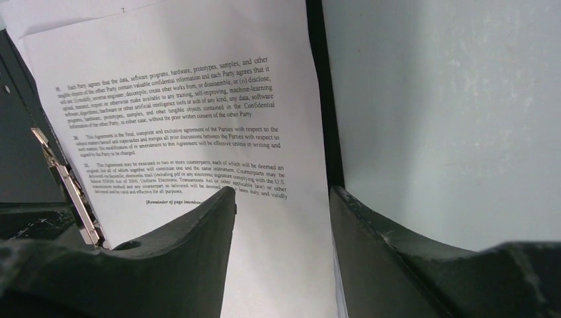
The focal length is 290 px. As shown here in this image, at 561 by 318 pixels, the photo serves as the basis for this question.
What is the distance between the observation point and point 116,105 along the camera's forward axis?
0.637ft

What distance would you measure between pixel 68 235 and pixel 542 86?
32.7cm

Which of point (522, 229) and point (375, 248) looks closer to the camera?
point (375, 248)

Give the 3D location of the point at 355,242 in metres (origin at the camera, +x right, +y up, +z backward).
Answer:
(0.025, -0.028, -0.096)

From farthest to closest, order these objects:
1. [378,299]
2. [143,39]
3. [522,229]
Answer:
[143,39], [522,229], [378,299]

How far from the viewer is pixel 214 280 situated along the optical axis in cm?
10.3

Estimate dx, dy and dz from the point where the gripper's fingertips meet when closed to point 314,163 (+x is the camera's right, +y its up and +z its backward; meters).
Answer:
(0.018, 0.015, -0.005)

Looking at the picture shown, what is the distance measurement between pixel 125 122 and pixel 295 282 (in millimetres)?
161

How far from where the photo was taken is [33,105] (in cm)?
23.1

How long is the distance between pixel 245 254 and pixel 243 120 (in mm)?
97

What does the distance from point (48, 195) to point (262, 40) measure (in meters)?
0.269

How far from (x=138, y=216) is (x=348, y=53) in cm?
20.3

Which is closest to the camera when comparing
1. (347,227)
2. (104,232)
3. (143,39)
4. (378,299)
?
(378,299)

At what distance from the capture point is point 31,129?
244mm

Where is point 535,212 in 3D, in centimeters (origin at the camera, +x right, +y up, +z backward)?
(11.2, -2.3, -12.4)

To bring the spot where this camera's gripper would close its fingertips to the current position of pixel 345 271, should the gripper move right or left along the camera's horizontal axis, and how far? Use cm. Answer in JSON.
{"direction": "right", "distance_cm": 2.6}

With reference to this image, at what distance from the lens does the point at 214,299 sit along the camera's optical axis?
0.102m

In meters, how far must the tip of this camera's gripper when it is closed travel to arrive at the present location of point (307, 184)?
0.019

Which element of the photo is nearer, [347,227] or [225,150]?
[347,227]

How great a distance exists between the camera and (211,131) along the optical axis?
17.2 cm

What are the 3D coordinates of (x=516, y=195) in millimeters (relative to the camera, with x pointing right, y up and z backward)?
(103, -16, -125)

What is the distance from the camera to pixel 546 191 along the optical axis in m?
0.120

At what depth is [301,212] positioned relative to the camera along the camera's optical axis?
0.170 meters

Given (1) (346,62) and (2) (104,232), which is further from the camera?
(2) (104,232)

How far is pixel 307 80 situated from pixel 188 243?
0.095m

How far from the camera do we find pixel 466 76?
4.54 inches

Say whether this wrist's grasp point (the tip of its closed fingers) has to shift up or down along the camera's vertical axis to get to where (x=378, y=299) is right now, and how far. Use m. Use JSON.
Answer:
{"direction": "down", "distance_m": 0.019}
